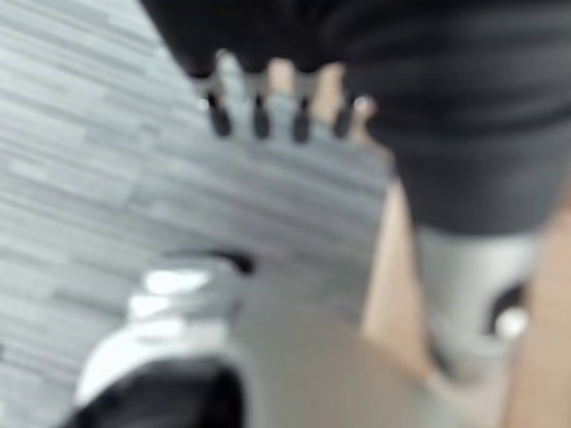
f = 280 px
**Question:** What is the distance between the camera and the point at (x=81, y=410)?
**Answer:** 11.5 cm

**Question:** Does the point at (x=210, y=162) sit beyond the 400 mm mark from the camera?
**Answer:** yes

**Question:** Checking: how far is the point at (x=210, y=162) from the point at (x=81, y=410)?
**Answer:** 53.0 cm

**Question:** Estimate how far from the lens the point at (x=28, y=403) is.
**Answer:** 48.3 cm

